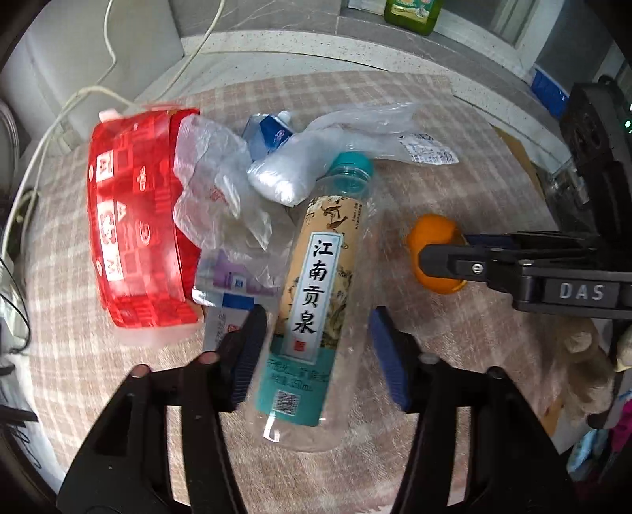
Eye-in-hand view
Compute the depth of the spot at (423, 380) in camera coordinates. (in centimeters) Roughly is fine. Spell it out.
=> seven centimetres
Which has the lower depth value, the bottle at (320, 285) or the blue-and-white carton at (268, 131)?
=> the bottle
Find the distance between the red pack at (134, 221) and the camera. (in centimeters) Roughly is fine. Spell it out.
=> twelve centimetres
